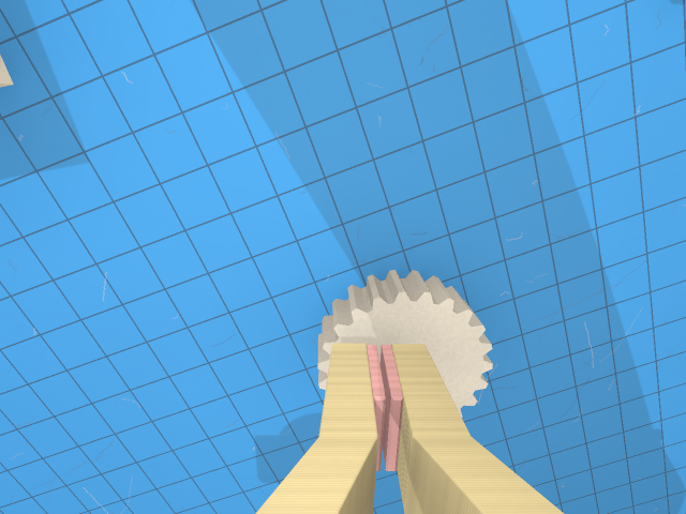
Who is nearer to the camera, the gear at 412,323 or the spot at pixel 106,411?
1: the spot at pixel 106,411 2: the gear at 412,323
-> 2
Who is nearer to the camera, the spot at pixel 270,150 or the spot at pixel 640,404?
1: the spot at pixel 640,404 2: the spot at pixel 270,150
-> 2
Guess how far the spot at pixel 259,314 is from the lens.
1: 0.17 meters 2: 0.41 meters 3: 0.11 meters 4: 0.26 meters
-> 3
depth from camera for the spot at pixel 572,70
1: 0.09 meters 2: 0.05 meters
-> 1
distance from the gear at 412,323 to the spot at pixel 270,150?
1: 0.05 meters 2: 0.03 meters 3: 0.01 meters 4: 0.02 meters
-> 1
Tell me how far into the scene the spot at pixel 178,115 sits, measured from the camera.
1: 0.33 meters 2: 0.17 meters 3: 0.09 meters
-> 3
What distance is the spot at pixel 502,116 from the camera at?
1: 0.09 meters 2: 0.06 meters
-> 1
